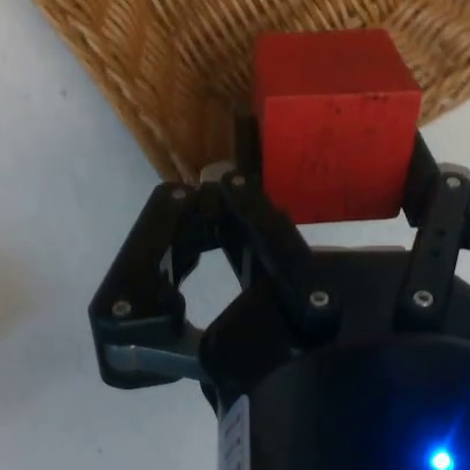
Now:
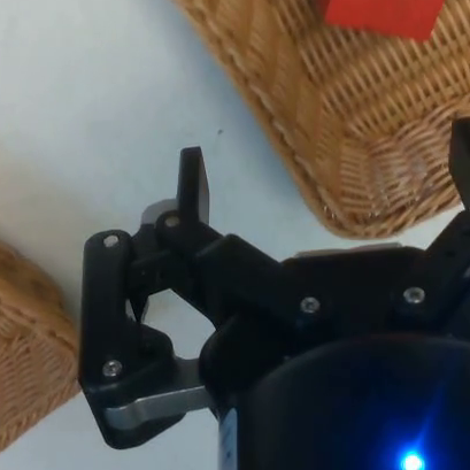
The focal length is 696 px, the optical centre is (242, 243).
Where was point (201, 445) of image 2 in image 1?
[86, 462]
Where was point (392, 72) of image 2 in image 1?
[257, 16]
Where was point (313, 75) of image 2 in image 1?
[164, 18]
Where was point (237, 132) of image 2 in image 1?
[82, 94]
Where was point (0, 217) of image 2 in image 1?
out of view
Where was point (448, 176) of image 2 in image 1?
hidden
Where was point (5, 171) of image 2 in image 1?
out of view
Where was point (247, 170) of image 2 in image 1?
[101, 141]
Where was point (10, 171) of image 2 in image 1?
out of view
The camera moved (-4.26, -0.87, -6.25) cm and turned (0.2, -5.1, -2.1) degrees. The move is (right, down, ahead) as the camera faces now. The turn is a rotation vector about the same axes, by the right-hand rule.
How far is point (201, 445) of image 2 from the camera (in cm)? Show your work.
Same point in image 1: (86, 462)
Lens distortion: small
Without the rotation = (86, 462) rotated by (-0.2, 5.1, 2.1) degrees = (142, 456)
Parallax in x = 142 - 201 = -59 px
Pixels from centre = 142 - 242 = -100 px
Depth = (focal length · move right - pixels from centre · move ahead) / parallax = (696 · (-4.26) - (-100) · (-6.25)) / (-59) = (-2964.96 - 625) / (-59) = -3589.96 / (-59) = 60.8 cm
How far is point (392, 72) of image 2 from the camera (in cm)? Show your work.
Same point in image 1: (257, 16)
Lens distortion: small
Without the rotation = (257, 16) rotated by (-0.2, 5.1, 2.1) degrees = (328, 19)
Parallax in x = 328 - 392 = -64 px
Pixels from centre = 328 - 242 = 86 px
Depth = (focal length · move right - pixels from centre · move ahead) / parallax = (696 · (-4.26) - 86 · (-6.25)) / (-64) = (-2964.96 - (-537.5)) / (-64) = -2427.46 / (-64) = 37.9 cm
